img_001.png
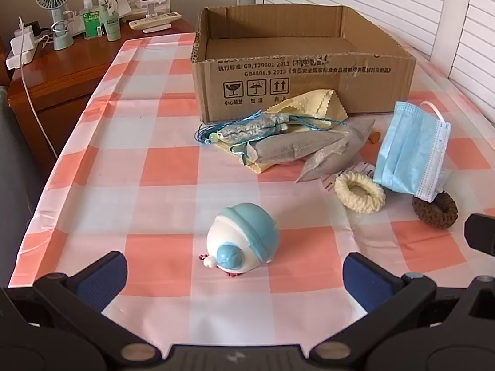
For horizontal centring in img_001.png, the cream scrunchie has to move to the left.
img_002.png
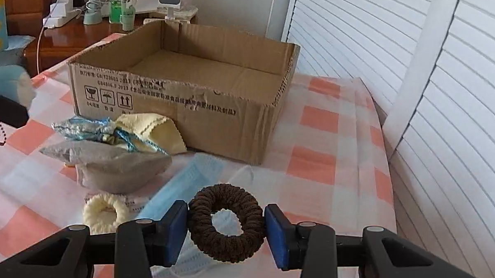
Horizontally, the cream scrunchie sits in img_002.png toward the left.
